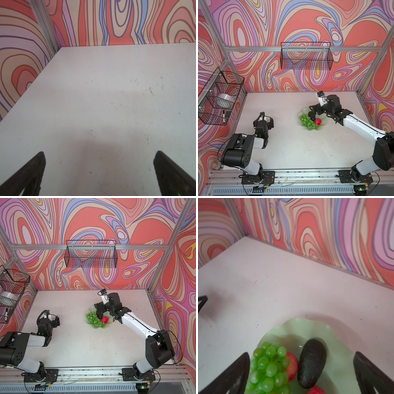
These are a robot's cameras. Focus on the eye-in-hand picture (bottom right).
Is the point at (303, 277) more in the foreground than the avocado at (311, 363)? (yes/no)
no

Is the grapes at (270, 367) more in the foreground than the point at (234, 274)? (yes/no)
yes

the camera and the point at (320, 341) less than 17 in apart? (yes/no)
yes

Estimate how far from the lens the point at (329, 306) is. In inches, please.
13.5 in

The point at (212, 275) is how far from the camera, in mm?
497 mm

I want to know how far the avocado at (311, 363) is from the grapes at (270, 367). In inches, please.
3.3 in

